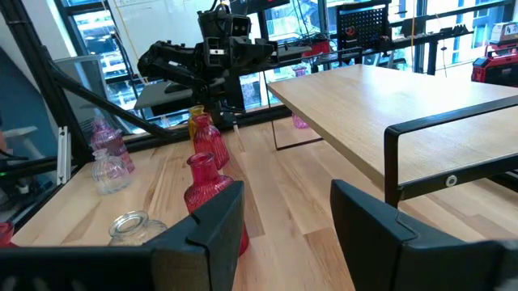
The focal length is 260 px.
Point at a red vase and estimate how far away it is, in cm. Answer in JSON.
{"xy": [209, 144], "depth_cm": 52.2}
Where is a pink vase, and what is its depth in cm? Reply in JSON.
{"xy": [107, 138], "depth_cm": 56.0}
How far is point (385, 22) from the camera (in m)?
2.322
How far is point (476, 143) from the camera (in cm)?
17.5
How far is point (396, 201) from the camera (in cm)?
15.3
